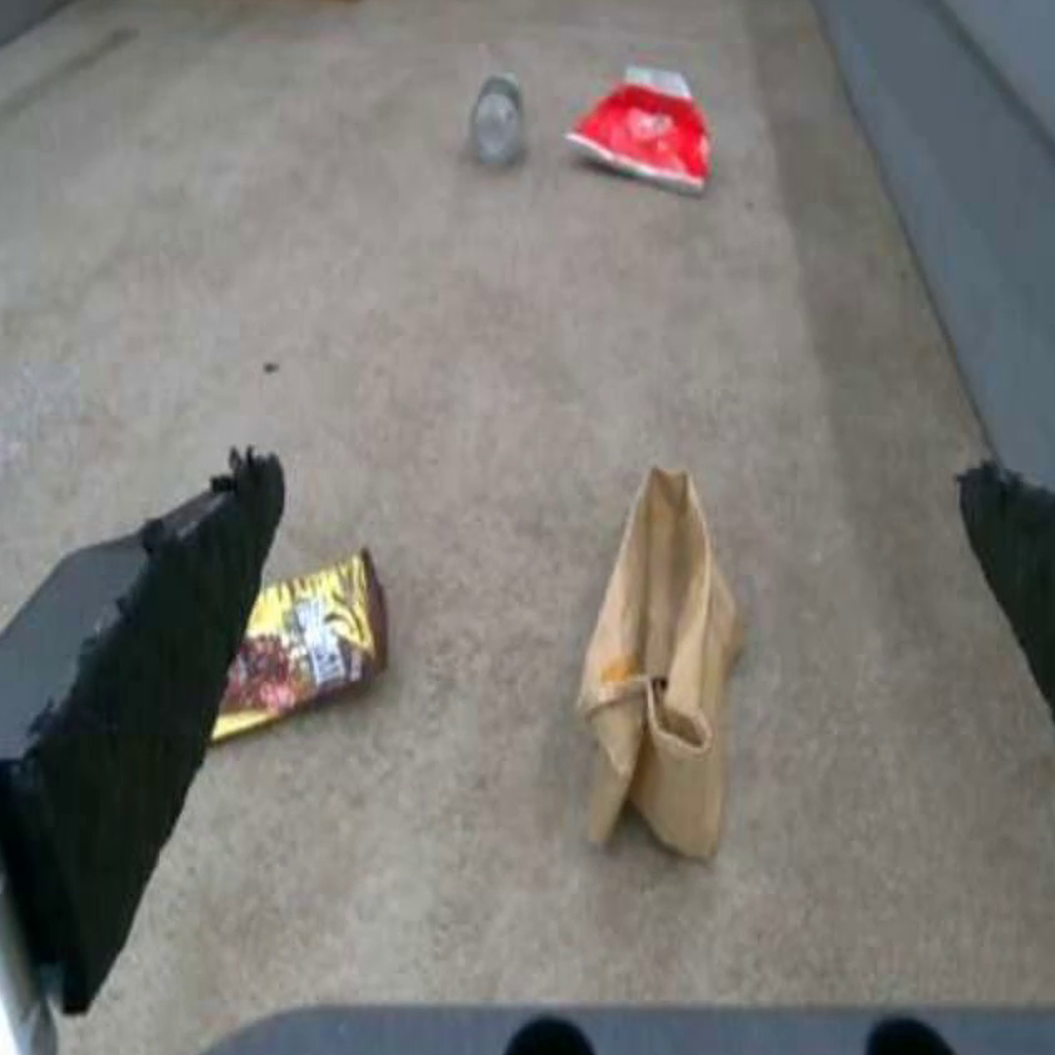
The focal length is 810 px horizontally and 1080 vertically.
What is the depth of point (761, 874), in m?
0.398
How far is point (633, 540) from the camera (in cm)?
45.2
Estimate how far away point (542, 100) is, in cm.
110.5
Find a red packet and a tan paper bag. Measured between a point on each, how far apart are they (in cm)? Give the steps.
Red packet: at (643, 130), depth: about 93.1 cm
Tan paper bag: at (667, 642), depth: about 45.0 cm
Offset in the image plane: about 37.6 cm
Depth offset = 93.1 - 45.0 = 48.1 cm
Total distance = sqrt(offset in the image plane^2 + depth offset^2) = sqrt(37.6^2 + 48.1^2) = 61.1 cm
